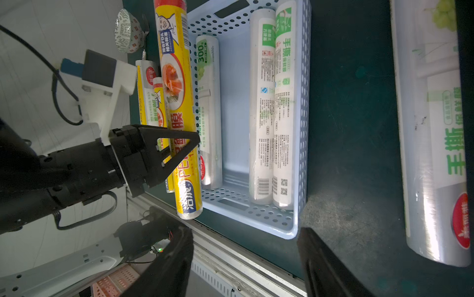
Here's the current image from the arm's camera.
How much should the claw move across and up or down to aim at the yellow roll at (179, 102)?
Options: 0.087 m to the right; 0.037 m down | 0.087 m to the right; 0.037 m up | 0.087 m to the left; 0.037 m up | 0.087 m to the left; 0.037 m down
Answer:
0.087 m to the left; 0.037 m up
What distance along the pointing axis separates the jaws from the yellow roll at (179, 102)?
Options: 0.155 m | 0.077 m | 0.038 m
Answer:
0.155 m
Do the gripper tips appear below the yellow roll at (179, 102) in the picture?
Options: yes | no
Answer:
yes
